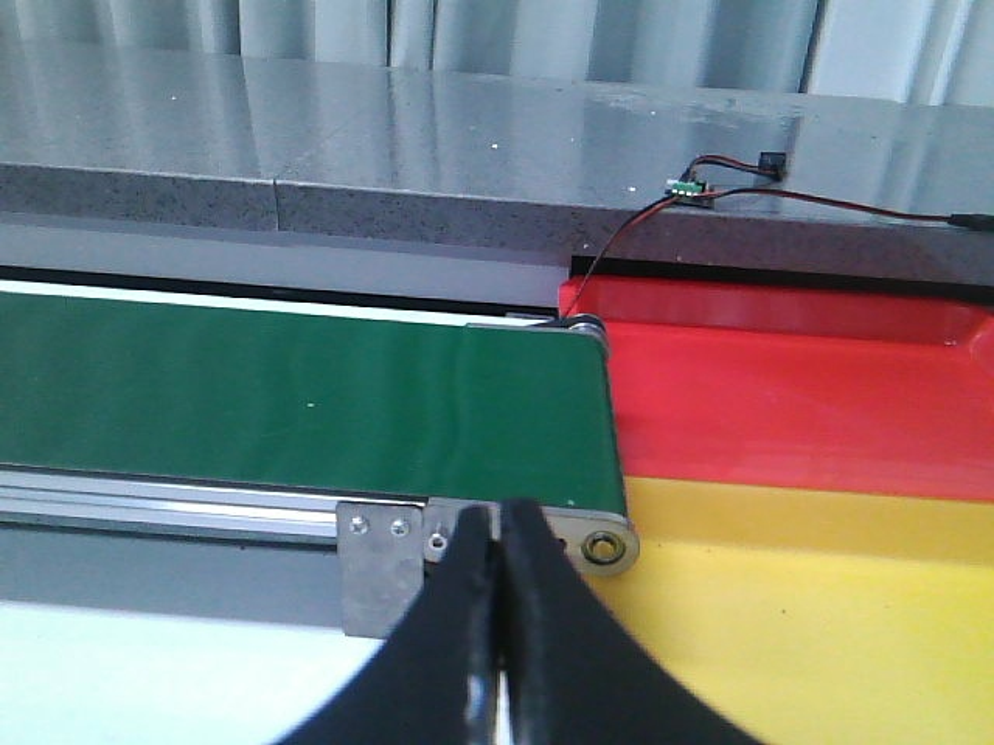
> Would rotating the camera to the left push the yellow tray located at (x=827, y=616) further from the centre of view?
Yes.
> If the metal bracket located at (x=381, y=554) slid a bit rightward in the camera's view, would the room between it and the gripper become smaller or larger?
Smaller.
